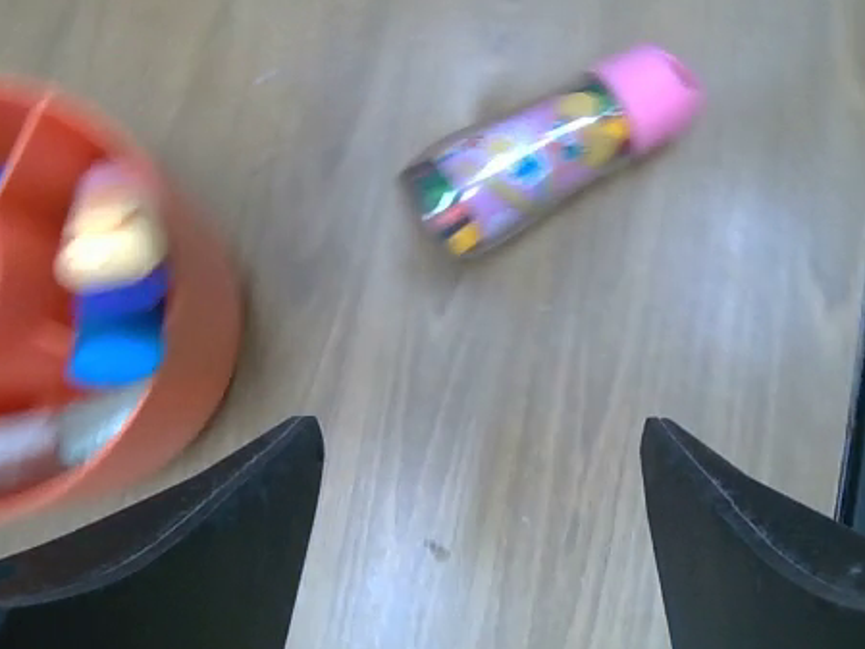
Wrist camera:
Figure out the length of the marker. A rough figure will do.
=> 13 centimeters
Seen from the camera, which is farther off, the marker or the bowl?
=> The marker
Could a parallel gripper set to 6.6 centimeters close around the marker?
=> Yes
